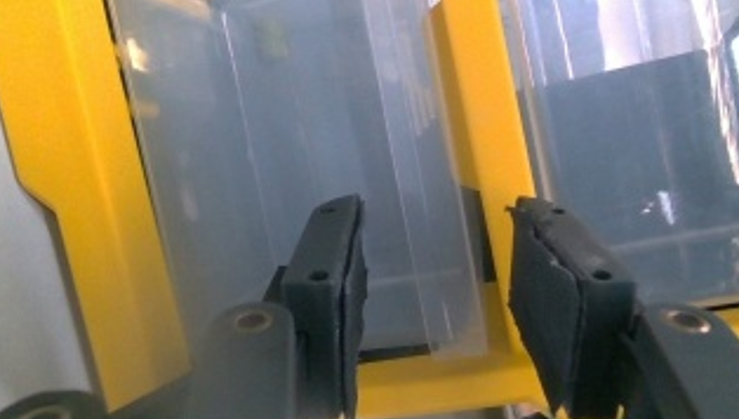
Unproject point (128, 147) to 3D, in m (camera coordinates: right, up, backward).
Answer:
(-0.059, 0.015, -0.127)

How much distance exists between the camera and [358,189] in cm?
11.1

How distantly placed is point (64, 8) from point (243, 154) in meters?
0.051

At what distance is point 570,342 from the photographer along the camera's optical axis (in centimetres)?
7.1

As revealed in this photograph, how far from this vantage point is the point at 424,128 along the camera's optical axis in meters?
0.112

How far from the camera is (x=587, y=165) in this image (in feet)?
0.351

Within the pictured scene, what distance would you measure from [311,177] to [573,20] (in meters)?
0.072

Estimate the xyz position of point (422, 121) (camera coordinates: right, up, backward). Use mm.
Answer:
(12, 19, -112)

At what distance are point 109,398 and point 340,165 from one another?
0.080m

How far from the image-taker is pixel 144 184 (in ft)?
0.428

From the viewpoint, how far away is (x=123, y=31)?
0.427 feet

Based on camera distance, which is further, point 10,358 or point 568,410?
point 10,358

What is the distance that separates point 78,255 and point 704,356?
12.7cm

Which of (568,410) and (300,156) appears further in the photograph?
(300,156)

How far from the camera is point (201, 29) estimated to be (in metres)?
0.127

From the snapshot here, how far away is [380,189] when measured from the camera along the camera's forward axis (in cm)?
11.0

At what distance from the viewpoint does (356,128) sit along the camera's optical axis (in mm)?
122

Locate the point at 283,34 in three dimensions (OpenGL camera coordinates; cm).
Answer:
(-2.0, 4.2, -12.3)

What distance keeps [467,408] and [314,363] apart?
52 mm

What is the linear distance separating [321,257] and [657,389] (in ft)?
0.161
